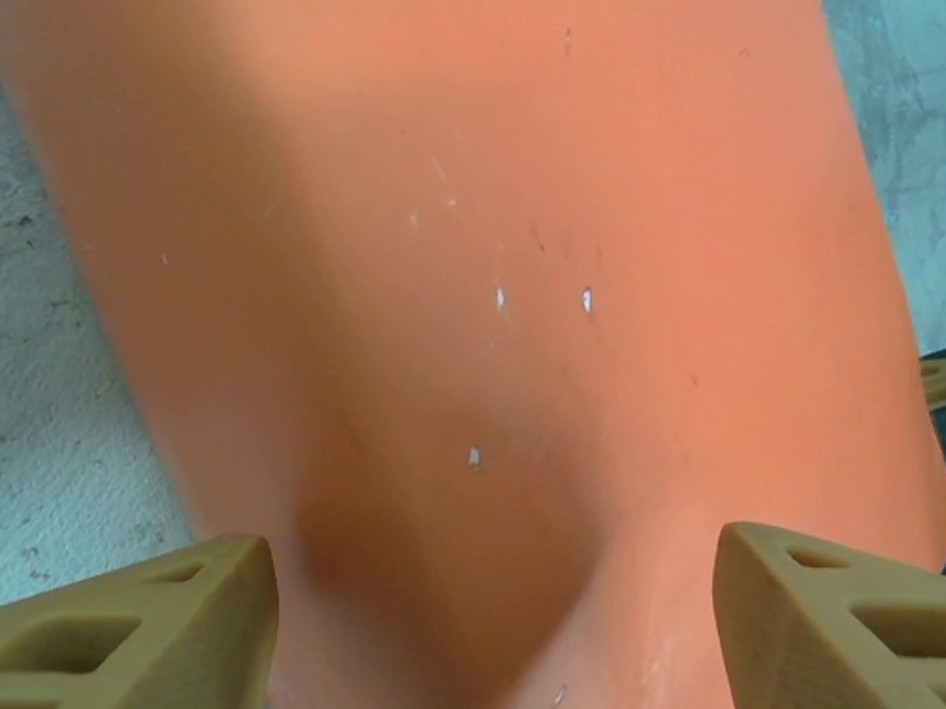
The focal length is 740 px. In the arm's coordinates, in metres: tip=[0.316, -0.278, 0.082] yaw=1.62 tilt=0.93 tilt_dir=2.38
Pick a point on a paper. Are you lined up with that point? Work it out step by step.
Paper: pixel (492, 219)
Where the gripper would land if lowered straight down: (488, 559)
Gap right in the picture ≈ -0.008 m
Gap up in the picture ≈ 0.041 m
Picture right, in the arm's axes = (cos(yaw), sin(yaw)) = (cos(1.62), sin(1.62)) = (-0.049, 0.999)
Picture up, in the arm's axes = (-sin(yaw), cos(yaw)) = (-0.999, -0.049)
Move = gap right * picture right + gap up * picture up = -0.008 * (-0.049, 0.999) + 0.041 * (-0.999, -0.049) = (-0.041, -0.010) m
New position = tip + move = (0.316, -0.278) + (-0.041, -0.010) = (0.275, -0.288) m
Distance to move = sqrt((-0.041)^2 + (-0.010)^2) = 0.042 m
Lined up (within 0.02 m)? 0.042 >= 0.02, so no
